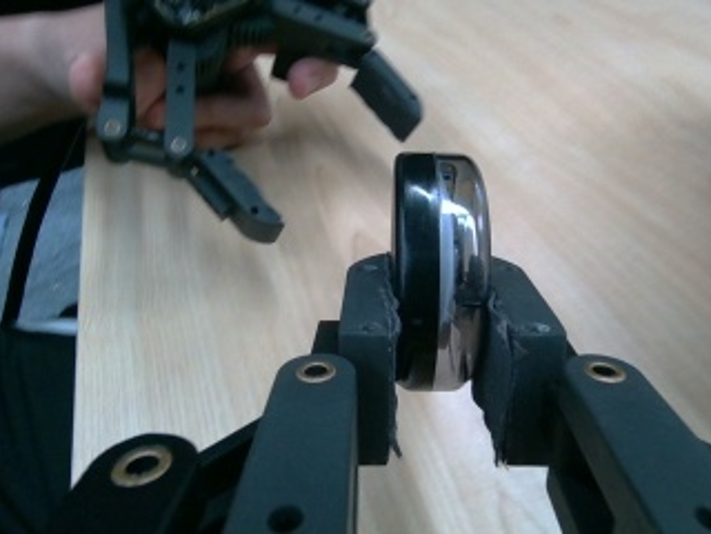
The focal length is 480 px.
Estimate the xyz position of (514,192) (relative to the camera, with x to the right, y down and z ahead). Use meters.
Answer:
(0.079, -0.037, 0.233)

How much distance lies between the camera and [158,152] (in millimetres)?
184

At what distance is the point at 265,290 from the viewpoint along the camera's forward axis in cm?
21.2

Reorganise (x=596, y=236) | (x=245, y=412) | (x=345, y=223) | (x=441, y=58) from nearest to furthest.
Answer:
1. (x=245, y=412)
2. (x=596, y=236)
3. (x=345, y=223)
4. (x=441, y=58)

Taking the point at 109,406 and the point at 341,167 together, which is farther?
the point at 341,167

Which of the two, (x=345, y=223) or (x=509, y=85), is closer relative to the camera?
(x=345, y=223)

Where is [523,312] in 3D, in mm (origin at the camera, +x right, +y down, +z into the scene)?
(28, 8, 79)

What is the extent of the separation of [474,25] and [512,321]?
356 millimetres

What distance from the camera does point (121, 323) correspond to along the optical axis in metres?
0.211

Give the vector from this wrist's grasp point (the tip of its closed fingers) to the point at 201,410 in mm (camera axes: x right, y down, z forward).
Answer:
(-72, 45, 66)

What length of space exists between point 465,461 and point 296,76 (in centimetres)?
17.7

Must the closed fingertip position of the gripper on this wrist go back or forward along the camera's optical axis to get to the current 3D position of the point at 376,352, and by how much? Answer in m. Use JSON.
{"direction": "back", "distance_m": 0.035}

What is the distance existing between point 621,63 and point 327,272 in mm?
248

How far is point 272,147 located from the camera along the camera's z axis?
0.287 m

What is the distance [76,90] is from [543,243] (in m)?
0.207

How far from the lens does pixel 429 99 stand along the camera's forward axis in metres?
0.303

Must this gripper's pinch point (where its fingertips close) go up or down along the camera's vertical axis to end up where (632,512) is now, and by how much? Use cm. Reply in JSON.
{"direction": "down", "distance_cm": 1.9}

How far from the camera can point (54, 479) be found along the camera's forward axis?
248 mm

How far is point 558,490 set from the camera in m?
0.070

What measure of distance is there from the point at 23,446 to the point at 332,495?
275 millimetres

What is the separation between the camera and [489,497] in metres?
0.144

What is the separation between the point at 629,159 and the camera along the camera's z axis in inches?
9.41

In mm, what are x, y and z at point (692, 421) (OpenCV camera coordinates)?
(110, 50, 149)

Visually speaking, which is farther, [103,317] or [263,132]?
[263,132]

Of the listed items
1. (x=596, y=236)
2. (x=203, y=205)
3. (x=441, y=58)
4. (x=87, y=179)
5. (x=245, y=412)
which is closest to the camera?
(x=245, y=412)

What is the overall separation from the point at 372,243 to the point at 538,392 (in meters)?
0.153

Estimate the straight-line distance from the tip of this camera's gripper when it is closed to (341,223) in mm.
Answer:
129
